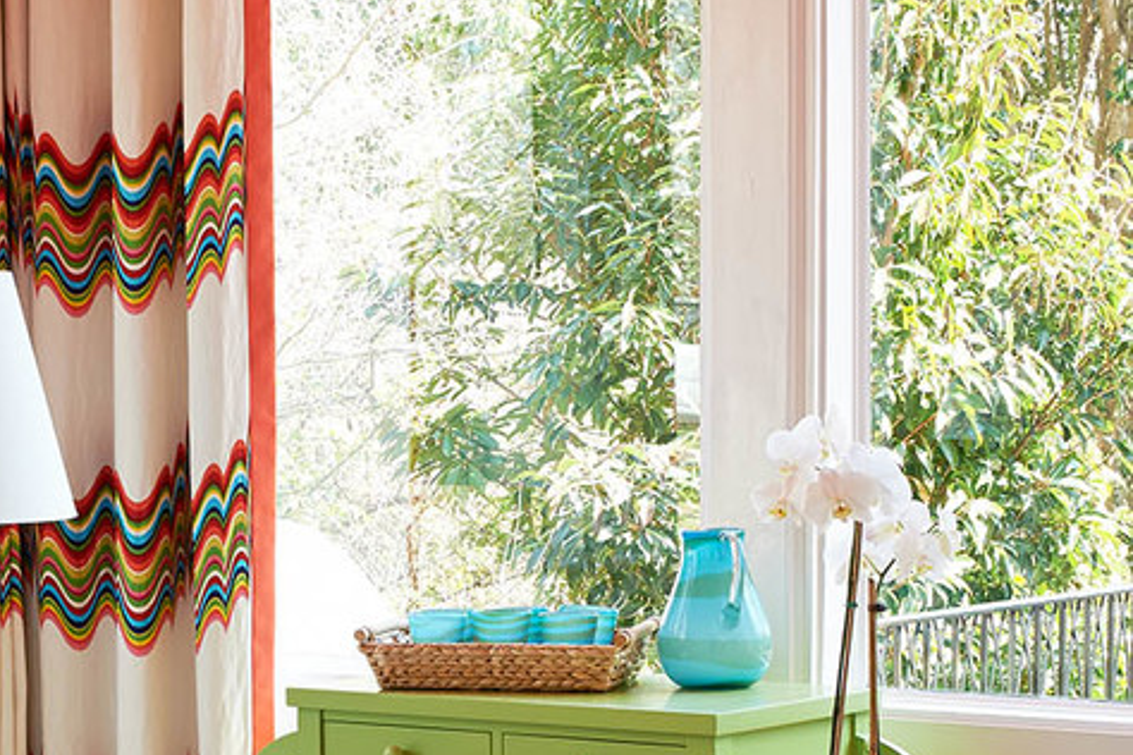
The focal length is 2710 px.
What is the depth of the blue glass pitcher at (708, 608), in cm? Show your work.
Endpoints: (713, 527), (713, 689)
Actual span ≈ 23.8 cm
Span in the image = 689 - 527 = 162 px
Depth = focal length · actual span / span in the image = 2710 · 23.8 / 162 = 398.1 cm
